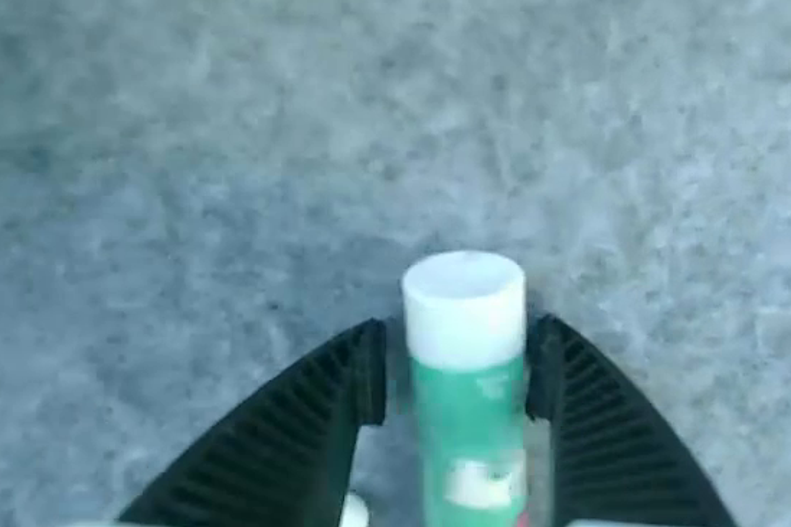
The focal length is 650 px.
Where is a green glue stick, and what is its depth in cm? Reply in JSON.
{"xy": [463, 297], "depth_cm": 10.0}
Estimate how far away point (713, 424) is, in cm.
12.7
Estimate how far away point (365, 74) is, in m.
0.105
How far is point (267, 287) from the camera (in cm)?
12.0
